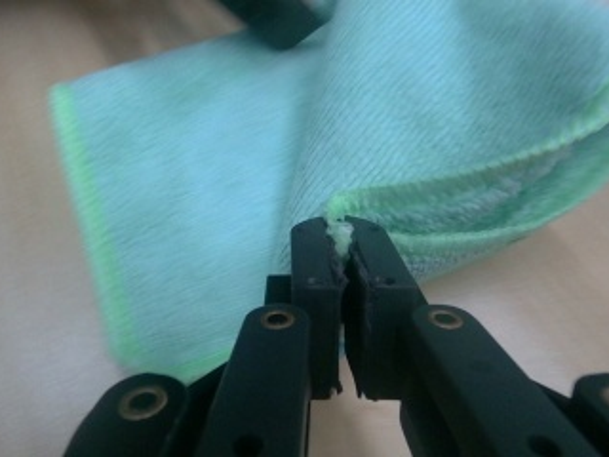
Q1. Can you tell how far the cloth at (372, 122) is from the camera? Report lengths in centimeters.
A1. I'd estimate 11.7 centimeters.

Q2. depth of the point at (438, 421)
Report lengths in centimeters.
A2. 6.2 centimeters.

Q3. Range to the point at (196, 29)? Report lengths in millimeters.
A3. Approximately 182 millimeters.

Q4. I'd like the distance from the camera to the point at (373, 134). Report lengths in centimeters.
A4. 11.5 centimeters.

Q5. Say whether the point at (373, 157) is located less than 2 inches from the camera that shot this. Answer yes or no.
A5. No

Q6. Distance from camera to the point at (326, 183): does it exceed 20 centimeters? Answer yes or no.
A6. No

